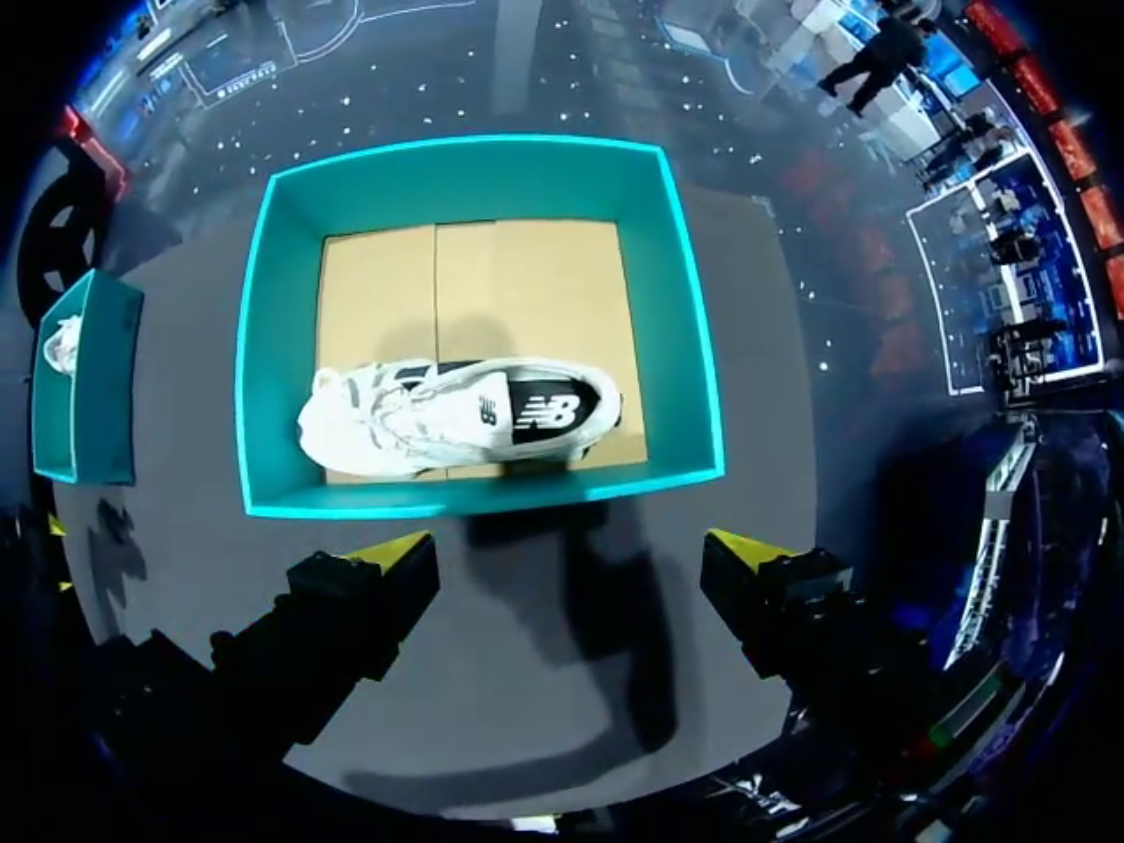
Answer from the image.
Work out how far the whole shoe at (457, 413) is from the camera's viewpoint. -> 10.5 inches.
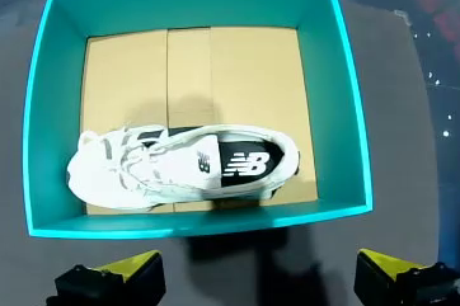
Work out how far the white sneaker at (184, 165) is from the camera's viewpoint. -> 10.7 inches.
